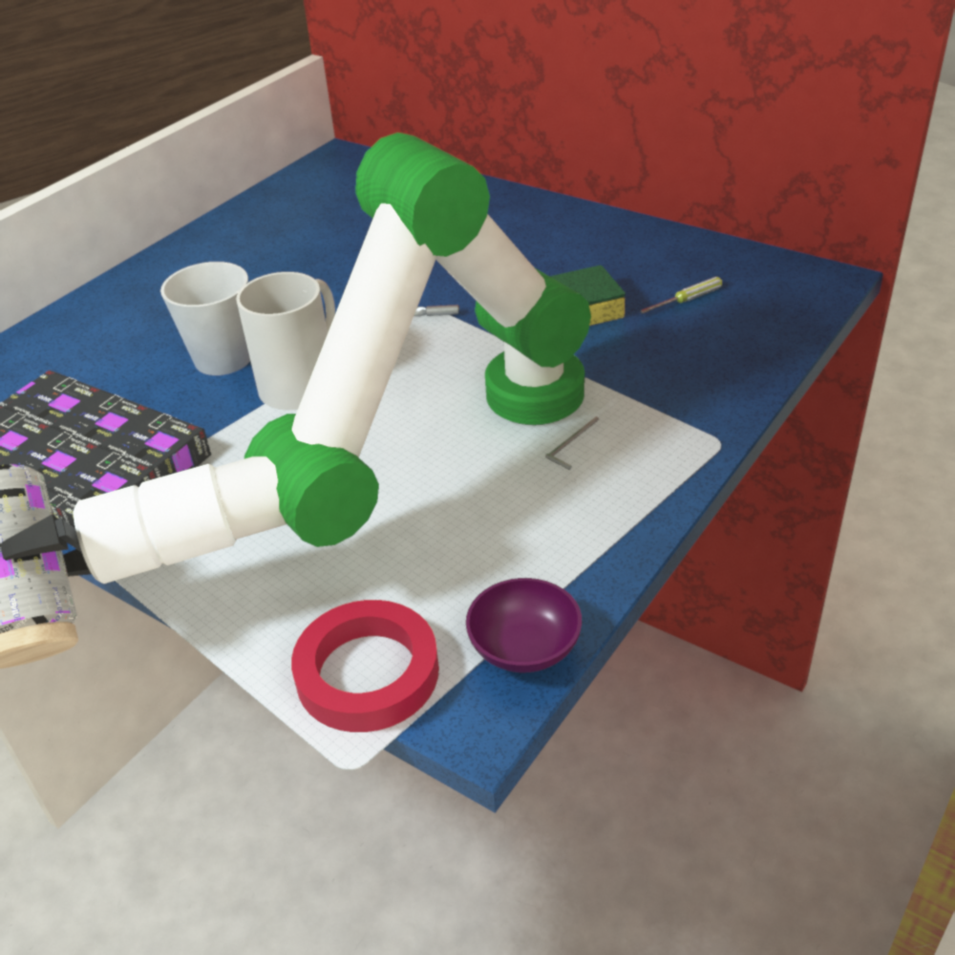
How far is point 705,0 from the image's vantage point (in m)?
1.198

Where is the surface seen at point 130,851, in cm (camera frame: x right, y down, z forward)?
(-51.7, 55.7, 161.4)

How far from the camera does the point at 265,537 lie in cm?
98.0

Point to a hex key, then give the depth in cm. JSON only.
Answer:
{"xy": [567, 442], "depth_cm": 105.1}

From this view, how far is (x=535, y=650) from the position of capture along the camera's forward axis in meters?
0.856

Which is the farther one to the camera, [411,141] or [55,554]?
[411,141]

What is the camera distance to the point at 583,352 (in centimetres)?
117.4

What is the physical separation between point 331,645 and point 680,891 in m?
0.882

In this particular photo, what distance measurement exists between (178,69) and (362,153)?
7.030 ft

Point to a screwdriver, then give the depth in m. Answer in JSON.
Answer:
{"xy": [689, 293], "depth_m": 1.232}

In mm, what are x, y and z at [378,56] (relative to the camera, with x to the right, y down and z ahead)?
(-138, -586, 1508)

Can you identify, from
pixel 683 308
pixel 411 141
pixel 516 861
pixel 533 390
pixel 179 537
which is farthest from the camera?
pixel 516 861

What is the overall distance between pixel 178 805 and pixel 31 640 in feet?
3.187

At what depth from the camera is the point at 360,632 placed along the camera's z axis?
87.8 centimetres

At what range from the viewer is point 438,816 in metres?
1.628

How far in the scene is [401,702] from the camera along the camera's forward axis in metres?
0.803

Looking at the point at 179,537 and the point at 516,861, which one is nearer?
the point at 179,537

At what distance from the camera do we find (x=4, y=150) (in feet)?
10.667

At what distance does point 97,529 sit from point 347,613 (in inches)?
7.95
